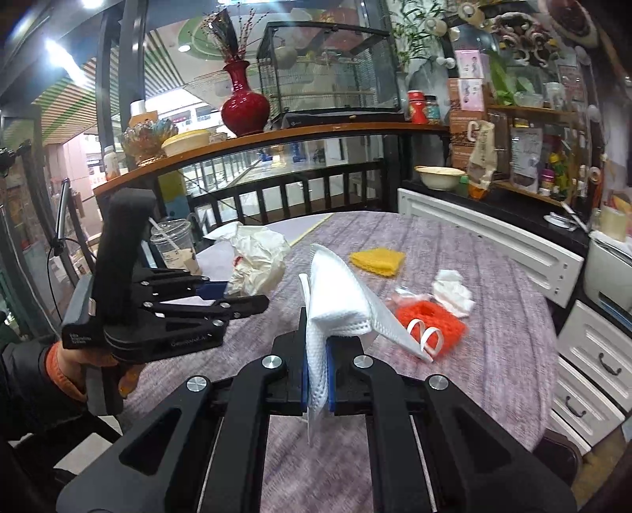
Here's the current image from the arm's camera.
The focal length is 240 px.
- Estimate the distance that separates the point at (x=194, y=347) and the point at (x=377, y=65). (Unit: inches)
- approximately 57.7 in
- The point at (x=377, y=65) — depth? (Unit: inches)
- approximately 39.5 in
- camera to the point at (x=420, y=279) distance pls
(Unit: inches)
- approximately 15.1 in
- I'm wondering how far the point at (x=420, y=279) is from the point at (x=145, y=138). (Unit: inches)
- approximately 36.7 in
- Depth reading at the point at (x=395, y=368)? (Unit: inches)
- approximately 9.4 in
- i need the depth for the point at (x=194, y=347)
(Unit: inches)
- approximately 5.3 in
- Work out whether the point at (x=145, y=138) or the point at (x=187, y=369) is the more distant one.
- the point at (x=145, y=138)
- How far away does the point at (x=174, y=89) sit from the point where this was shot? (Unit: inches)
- approximately 127.7 in
